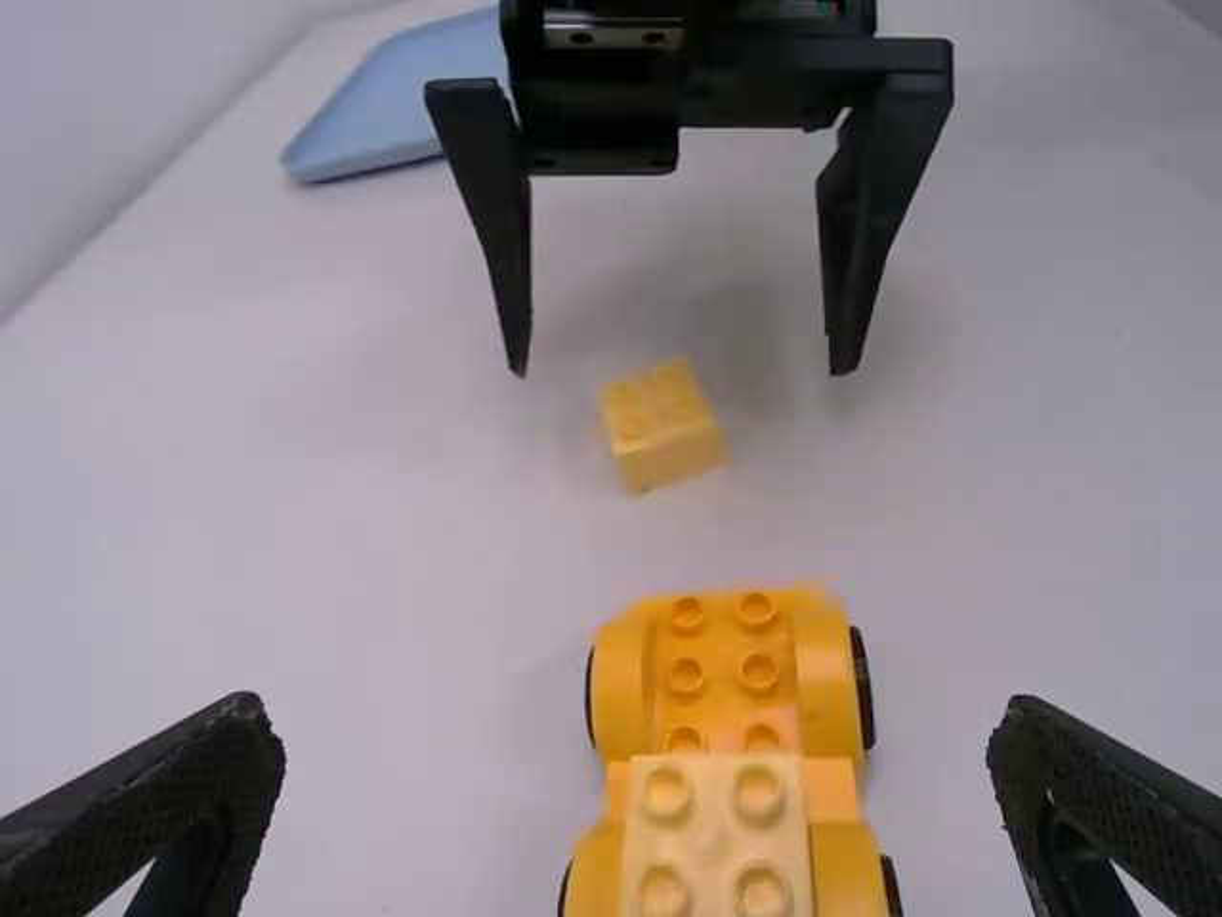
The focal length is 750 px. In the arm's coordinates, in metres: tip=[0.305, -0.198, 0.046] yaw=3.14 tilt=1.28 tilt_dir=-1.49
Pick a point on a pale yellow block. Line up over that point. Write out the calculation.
Pale yellow block: at (716, 839)
Spot straight below the gripper: (707, 858)
Offset right in the image ≈ 0.002 m
Offset up in the image ≈ 0.002 m
Image right, in the arm's axes = (cos(yaw), sin(yaw)) = (cos(3.14), sin(3.14)) = (-1.000, 0.002)
Image up, in the arm's axes = (-sin(yaw), cos(yaw)) = (-0.002, -1.000)
Move = offset right * image right + offset up * image up = 0.002 * (-1.000, 0.002) + 0.002 * (-0.002, -1.000) = (-0.002, -0.002) m
New position = tip + move = (0.305, -0.198) + (-0.002, -0.002) = (0.303, -0.200) m
Distance to move = sqrt((-0.002)^2 + (-0.002)^2) = 0.003 m
Lined up already (within 0.02 m)? 0.003 < 0.02, so yes
